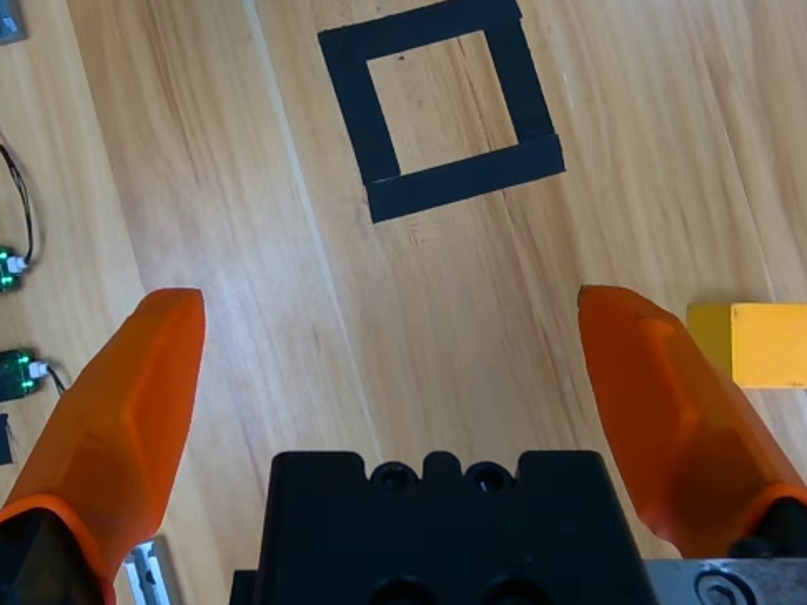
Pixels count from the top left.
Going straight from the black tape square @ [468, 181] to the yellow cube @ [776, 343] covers 15.9 cm.
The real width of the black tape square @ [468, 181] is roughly 10.3 cm.
